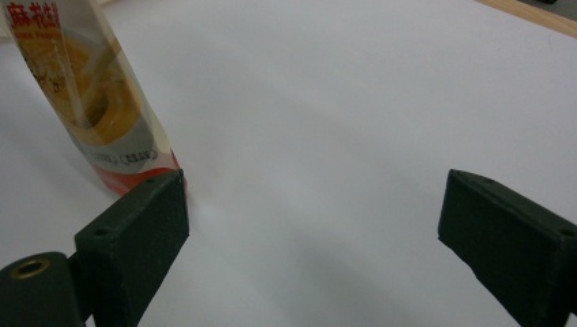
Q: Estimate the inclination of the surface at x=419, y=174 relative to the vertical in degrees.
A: 90 degrees.
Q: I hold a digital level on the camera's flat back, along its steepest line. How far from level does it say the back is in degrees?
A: 34 degrees.
